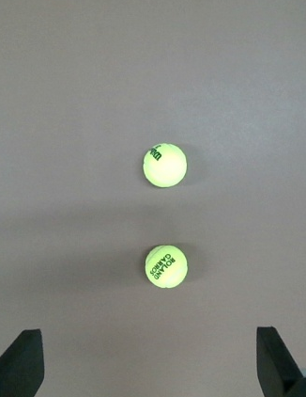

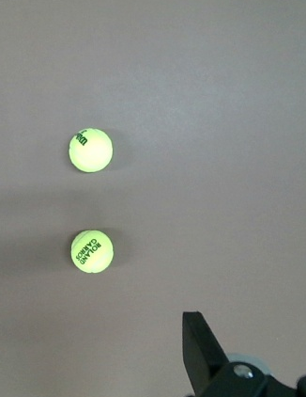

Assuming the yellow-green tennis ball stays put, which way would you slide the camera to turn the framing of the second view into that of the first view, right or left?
left
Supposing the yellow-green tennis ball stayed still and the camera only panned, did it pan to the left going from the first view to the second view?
no
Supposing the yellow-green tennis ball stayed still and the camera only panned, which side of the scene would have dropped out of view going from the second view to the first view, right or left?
right
